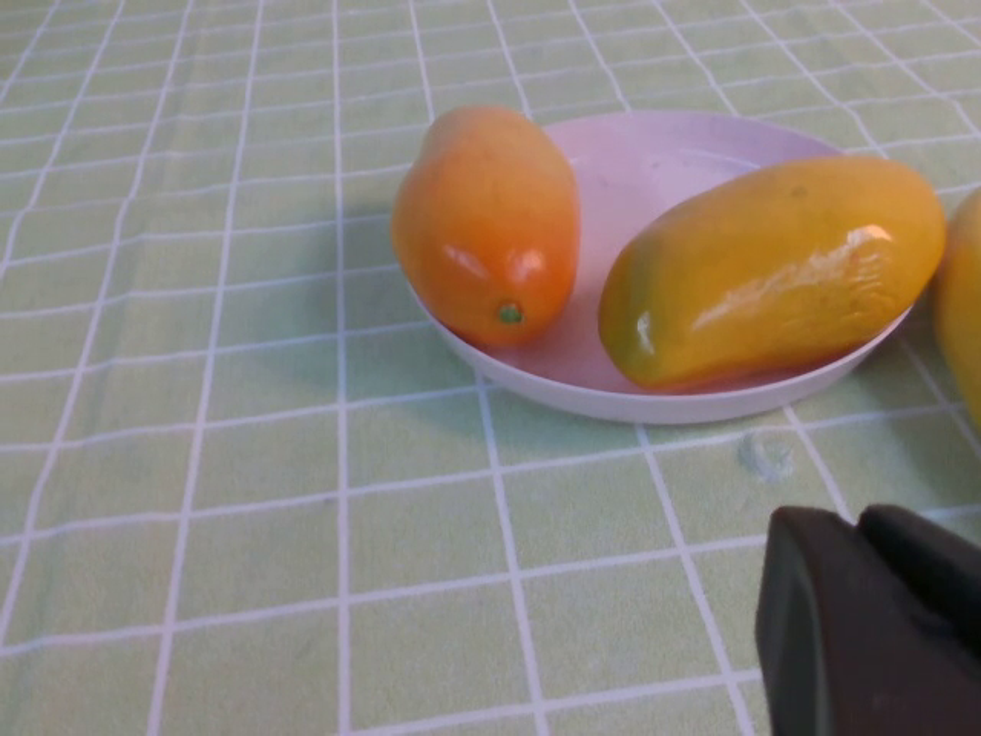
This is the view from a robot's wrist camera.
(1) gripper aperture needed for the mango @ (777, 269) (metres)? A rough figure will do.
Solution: 0.06 metres
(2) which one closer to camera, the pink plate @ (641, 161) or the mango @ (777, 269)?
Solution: The mango
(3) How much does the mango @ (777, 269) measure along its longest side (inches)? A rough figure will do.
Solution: 4 inches
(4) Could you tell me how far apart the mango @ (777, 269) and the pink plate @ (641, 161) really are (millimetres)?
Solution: 151 millimetres
